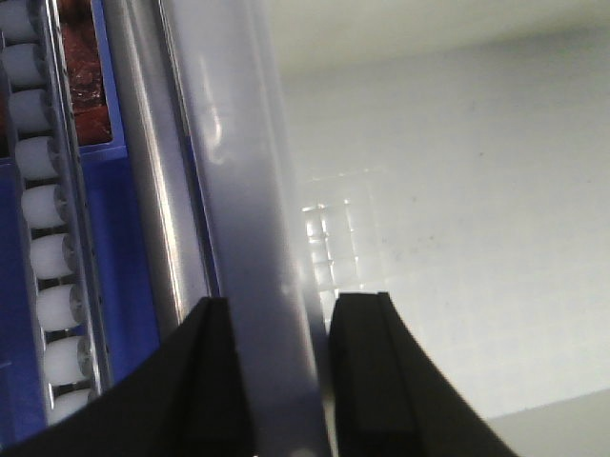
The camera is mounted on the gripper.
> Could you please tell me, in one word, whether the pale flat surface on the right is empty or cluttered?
Empty
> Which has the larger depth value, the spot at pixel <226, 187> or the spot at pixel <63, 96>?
the spot at pixel <63, 96>
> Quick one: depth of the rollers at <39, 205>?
31.4 centimeters
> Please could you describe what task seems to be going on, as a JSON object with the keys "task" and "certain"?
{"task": "working close to a long pale bar beside a row of rollers; the exact goal is unclear", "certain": false}
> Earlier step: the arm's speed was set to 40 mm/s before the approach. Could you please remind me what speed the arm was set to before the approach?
The arm's speed was set to 40 mm/s.
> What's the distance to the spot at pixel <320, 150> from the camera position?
30.8 centimeters
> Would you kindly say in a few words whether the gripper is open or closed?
Partly open, it seems
